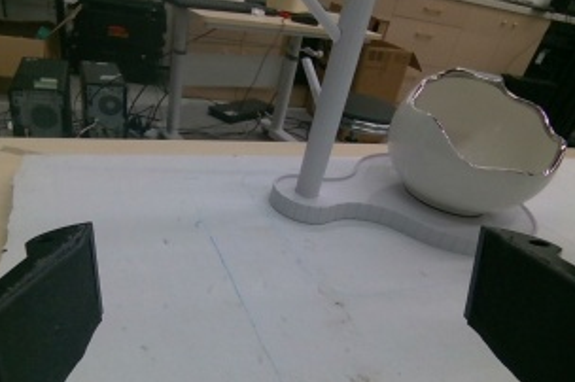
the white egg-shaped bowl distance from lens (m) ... 0.395
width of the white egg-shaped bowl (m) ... 0.124
